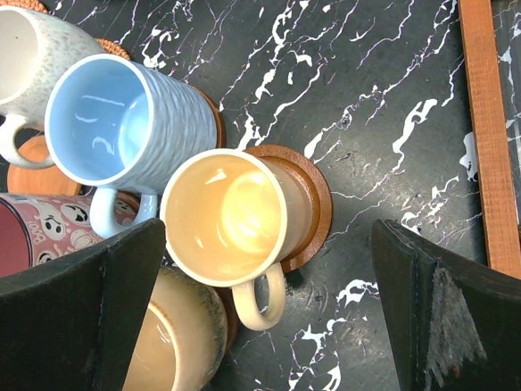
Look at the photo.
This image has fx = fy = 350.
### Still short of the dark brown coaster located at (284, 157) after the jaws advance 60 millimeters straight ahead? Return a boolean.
True

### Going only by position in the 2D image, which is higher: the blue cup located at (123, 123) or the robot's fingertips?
The blue cup located at (123, 123)

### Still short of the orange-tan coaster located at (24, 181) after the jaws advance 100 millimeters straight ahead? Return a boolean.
True

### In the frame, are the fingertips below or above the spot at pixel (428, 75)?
Below

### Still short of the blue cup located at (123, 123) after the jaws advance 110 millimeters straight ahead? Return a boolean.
True

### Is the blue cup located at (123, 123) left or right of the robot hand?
Left

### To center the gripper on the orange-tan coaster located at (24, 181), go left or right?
Left

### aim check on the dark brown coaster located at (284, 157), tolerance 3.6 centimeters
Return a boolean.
False

